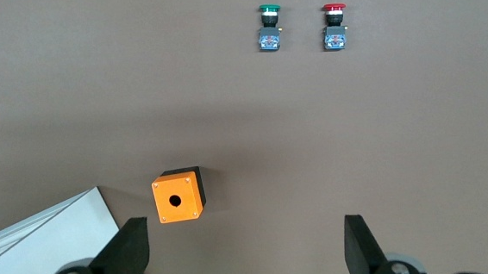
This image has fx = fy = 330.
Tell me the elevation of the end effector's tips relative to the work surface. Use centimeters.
I'd estimate 46 centimeters.
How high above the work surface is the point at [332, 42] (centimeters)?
It's 3 centimeters up.
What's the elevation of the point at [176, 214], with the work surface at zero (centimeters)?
Its height is 6 centimeters.
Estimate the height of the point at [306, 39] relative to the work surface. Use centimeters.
Its height is 0 centimeters.
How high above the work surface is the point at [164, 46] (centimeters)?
It's 0 centimeters up.
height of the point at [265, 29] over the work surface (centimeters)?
Its height is 3 centimeters.
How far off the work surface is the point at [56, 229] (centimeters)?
Its height is 15 centimeters.
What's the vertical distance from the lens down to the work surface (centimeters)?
It's 62 centimeters up.
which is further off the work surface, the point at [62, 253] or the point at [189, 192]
The point at [62, 253] is higher.
